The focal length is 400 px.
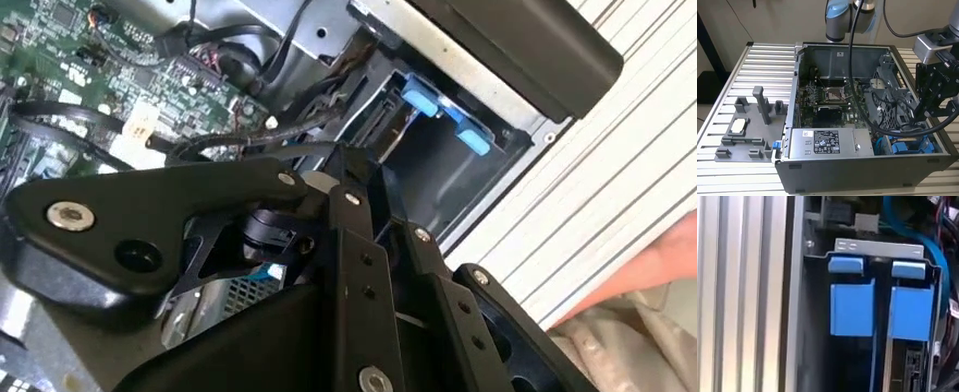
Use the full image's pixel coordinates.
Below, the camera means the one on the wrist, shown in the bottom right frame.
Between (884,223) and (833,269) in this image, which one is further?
(884,223)

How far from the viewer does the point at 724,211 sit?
1.234ft

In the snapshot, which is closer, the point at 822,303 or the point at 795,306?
the point at 795,306

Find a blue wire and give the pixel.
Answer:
(887, 198)

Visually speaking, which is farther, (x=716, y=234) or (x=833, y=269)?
(x=716, y=234)

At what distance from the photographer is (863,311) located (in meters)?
0.198

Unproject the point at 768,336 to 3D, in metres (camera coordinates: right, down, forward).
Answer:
(-0.053, 0.040, 0.374)

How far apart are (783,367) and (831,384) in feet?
0.343

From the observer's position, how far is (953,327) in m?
0.245

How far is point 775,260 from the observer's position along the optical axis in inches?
14.53

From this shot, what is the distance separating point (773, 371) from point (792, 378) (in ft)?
0.602

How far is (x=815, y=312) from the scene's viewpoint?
0.744ft

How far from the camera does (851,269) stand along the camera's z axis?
0.193m

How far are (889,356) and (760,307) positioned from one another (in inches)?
7.71

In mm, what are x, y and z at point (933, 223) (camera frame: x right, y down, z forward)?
(65, -44, 238)

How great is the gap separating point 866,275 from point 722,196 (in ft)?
0.723

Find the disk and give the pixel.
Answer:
(909, 382)

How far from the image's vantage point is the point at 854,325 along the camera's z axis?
0.653 feet

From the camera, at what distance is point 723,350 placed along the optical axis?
384 millimetres
